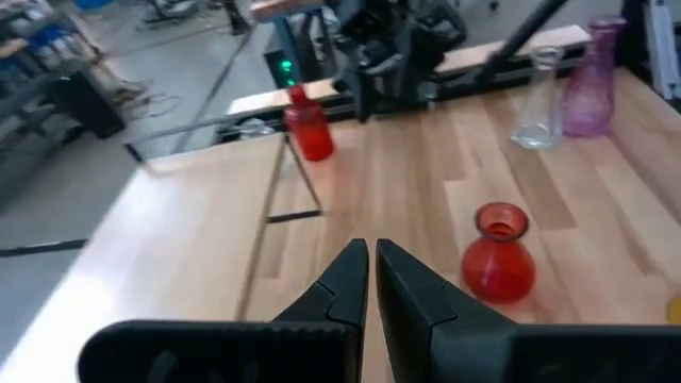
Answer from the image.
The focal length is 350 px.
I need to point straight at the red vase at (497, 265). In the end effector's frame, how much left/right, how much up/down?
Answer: 13.0 centimeters right, then 11.2 centimeters down
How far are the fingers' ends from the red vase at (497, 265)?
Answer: 24.5 centimeters
